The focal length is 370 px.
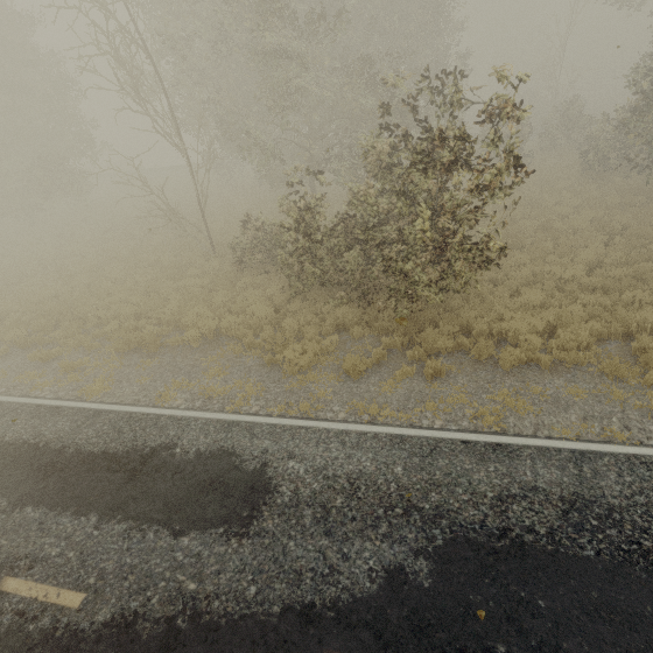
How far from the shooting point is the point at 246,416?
8090 millimetres

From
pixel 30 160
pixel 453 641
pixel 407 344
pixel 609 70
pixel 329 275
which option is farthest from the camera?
pixel 609 70

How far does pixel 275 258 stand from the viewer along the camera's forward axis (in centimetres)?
1475

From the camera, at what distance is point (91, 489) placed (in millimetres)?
6960

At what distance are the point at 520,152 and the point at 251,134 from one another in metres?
18.6

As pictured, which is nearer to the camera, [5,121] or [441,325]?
[441,325]

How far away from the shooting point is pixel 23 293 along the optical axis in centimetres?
1554

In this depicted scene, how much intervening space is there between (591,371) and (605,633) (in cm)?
531

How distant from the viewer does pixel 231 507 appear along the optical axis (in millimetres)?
6200

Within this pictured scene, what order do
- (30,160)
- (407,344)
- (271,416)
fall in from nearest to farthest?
(271,416) → (407,344) → (30,160)

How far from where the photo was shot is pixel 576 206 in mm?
16785

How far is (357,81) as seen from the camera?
59.0 feet

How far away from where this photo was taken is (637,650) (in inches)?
154

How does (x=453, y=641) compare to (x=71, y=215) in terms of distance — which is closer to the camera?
(x=453, y=641)

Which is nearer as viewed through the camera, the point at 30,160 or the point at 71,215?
the point at 30,160

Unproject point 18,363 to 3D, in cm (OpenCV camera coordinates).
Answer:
(-927, 112, 1170)

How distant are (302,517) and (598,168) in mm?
22630

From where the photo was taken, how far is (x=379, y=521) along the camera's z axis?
18.4 feet

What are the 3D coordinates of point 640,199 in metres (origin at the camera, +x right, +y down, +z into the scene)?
(13.80, -5.54, 15.80)

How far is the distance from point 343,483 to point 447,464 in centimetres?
181

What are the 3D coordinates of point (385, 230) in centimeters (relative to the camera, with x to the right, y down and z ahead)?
(157, -254, 985)

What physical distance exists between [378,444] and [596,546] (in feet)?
11.4
